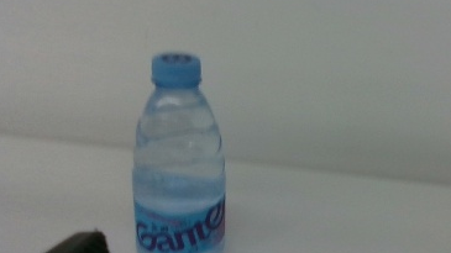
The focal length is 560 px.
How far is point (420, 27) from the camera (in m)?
0.57
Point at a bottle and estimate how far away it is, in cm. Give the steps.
Position in the image: (178, 153)
Edges: (134, 165), (224, 165)
Apparent size = 224 - 134 = 90 px
Actual size: about 6.2 cm
Depth = focal length * actual size / apparent size = 560 * 6.2 / 90 = 38.6 cm
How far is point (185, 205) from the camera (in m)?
0.38
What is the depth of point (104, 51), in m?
0.62
